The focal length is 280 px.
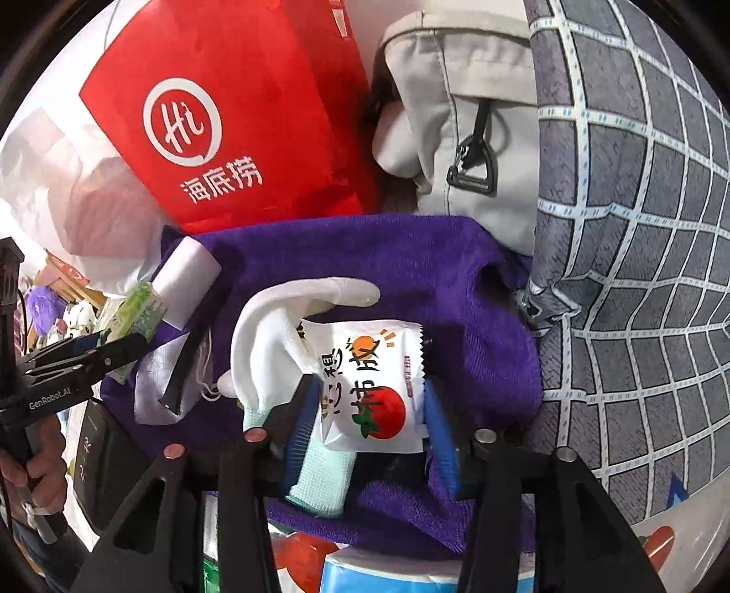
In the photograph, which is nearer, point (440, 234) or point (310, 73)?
point (310, 73)

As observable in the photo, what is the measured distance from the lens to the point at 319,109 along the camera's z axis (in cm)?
14.1

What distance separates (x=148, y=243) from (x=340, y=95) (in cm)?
28.3

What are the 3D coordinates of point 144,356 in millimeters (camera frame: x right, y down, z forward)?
(-240, 48, 225)

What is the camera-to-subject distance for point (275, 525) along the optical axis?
0.135 m

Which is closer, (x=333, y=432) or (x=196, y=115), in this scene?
(x=333, y=432)

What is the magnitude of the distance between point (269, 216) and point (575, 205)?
22.2 cm

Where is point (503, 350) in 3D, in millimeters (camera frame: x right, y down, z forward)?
(67, 20, 130)

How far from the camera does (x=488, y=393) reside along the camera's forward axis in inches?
4.82

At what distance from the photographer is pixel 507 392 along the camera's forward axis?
0.121 meters

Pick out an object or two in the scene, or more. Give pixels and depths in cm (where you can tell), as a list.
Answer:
- checked cushion [639,228]
- white glove [265,338]: 11.9 cm
- grey bag [461,114]: 13.7 cm

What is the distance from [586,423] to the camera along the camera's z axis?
10.6 cm

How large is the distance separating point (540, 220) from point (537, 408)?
9.1cm

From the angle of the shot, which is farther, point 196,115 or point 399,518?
point 196,115

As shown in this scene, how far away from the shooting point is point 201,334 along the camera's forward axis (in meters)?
0.223

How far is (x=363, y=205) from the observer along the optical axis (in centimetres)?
21.4

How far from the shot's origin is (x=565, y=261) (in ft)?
0.356

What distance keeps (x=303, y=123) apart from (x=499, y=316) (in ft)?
0.543
